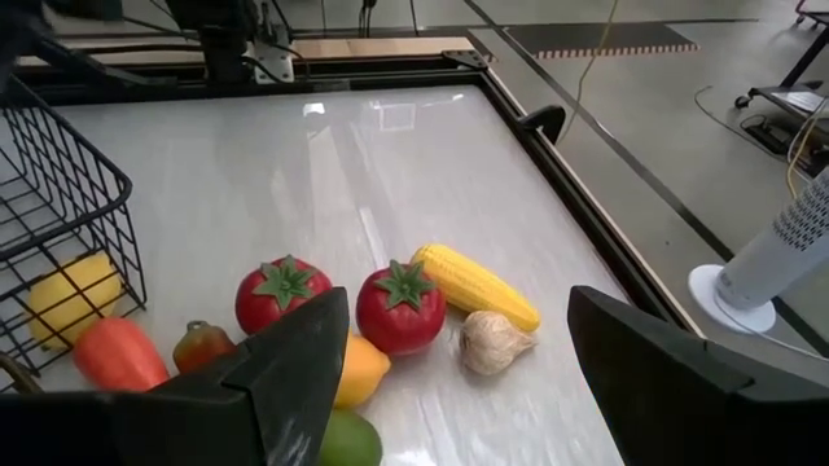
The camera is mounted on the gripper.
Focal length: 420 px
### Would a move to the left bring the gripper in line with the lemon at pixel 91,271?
yes

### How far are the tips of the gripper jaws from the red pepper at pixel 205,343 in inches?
10.1 inches

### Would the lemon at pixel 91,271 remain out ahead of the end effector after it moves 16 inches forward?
no

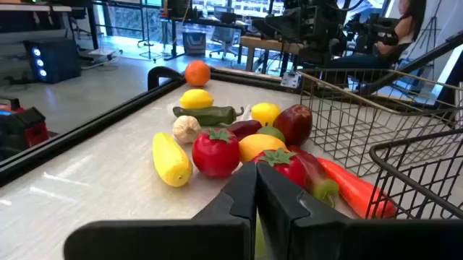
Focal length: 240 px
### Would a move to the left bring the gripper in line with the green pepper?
yes

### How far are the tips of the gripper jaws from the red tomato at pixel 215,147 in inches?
7.6 inches

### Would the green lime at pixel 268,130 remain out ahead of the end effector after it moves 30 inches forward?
no

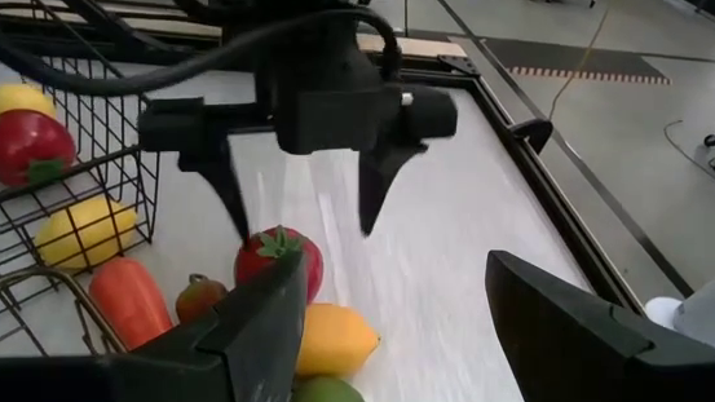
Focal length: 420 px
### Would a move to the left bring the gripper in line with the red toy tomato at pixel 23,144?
yes

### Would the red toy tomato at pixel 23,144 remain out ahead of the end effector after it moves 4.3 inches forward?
yes

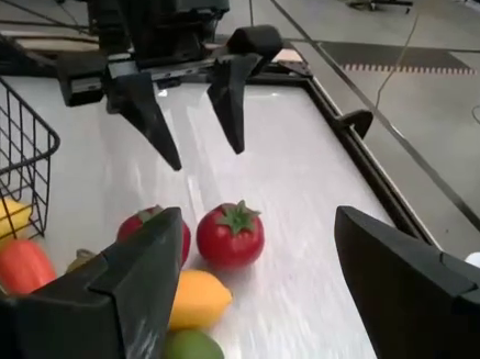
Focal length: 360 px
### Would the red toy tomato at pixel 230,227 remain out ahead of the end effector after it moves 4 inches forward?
yes

